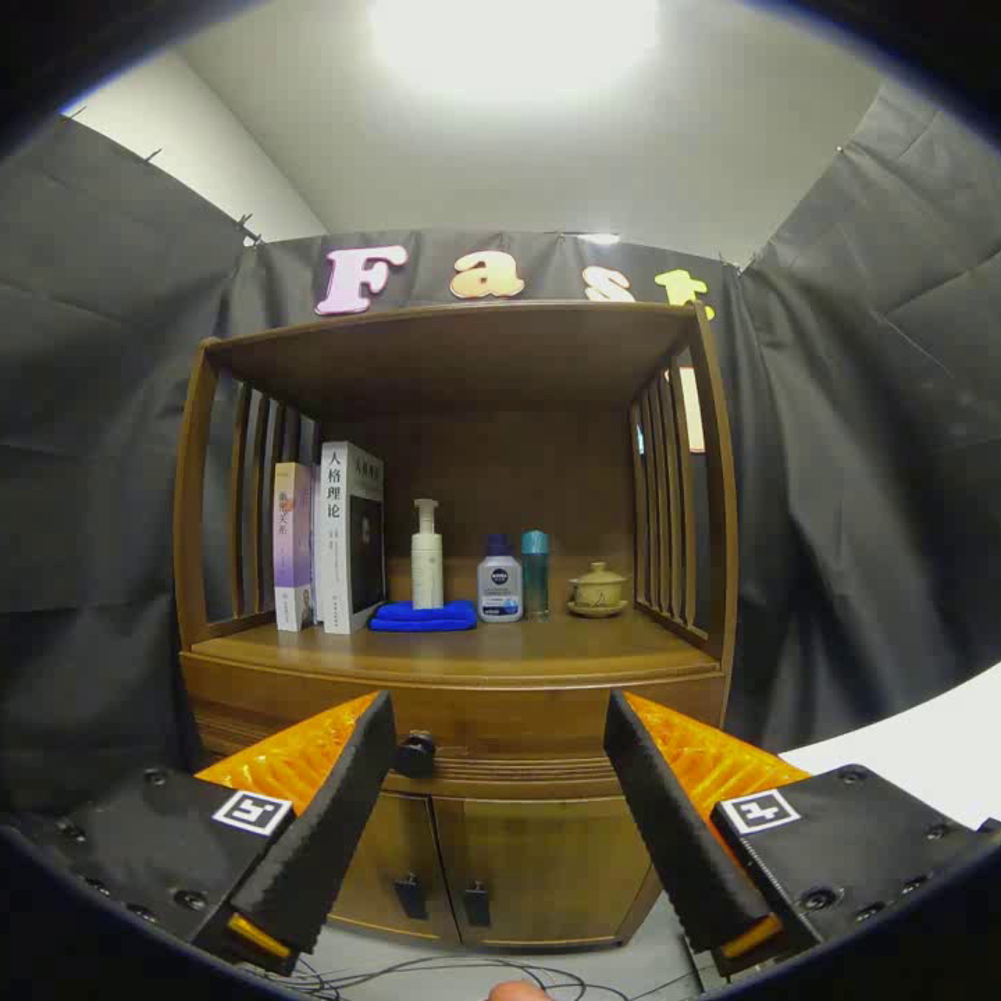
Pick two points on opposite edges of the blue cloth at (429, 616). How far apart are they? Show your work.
True span ≈ 13.5 cm
Endpoints: (373, 616), (476, 616)
Span in the image = 476 − 373 = 103 px
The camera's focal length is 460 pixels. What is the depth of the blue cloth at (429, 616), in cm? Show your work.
Depth = focal length × true span / span in the image = 460 × 13.5 / 103 = 60.3 cm
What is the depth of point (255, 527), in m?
0.545
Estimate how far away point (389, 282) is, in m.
1.449
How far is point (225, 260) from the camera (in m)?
1.093
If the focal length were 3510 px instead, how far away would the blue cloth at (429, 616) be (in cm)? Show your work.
Depth = focal length × true span / span in the image = 3510 × 13.5 / 103 = 460.0 cm
